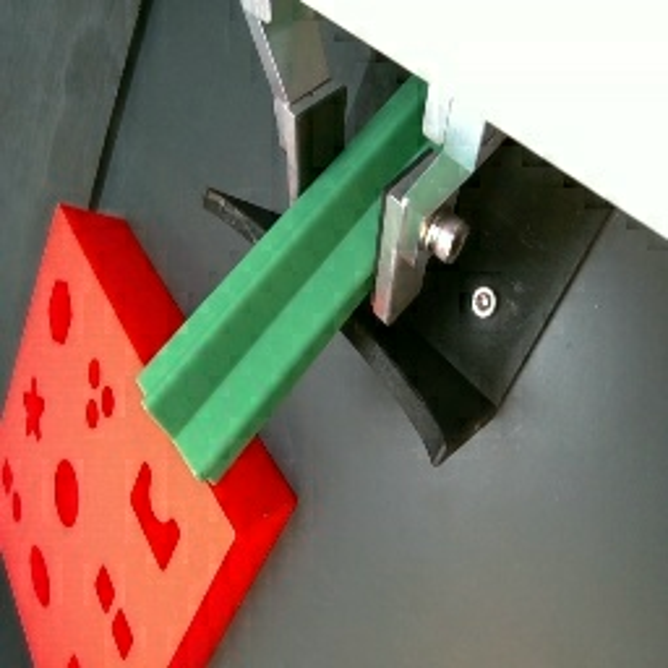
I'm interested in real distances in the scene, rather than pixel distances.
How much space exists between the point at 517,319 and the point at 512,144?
5.3cm

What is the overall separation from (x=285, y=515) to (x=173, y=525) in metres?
0.071

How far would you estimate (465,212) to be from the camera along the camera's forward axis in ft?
0.573

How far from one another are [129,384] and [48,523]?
5.29 inches

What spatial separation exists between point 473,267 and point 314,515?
0.131m

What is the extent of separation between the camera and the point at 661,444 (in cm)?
14.5

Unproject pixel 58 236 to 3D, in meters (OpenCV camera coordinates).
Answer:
(-0.191, -0.054, 0.288)

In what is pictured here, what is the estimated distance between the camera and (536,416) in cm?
16.7

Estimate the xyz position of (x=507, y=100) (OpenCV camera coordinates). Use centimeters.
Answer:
(3.1, -3.0, 6.9)

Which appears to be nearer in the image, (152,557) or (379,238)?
(379,238)

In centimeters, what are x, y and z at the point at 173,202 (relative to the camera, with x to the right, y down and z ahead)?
(-11.1, -7.3, 29.5)

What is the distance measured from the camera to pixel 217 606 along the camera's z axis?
230 millimetres

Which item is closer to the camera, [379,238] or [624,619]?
[379,238]

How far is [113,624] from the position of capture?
0.252 meters

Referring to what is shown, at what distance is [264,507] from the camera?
21.5cm

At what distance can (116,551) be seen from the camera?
248mm

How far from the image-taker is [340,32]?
0.713ft

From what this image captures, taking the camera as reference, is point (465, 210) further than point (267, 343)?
Yes

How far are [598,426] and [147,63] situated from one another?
13.49 inches

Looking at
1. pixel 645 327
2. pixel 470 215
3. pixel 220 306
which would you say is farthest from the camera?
pixel 470 215

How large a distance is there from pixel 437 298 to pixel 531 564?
92 mm

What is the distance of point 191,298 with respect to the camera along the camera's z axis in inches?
11.20

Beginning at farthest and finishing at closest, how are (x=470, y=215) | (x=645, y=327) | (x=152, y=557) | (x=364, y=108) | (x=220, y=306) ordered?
1. (x=152, y=557)
2. (x=364, y=108)
3. (x=470, y=215)
4. (x=645, y=327)
5. (x=220, y=306)
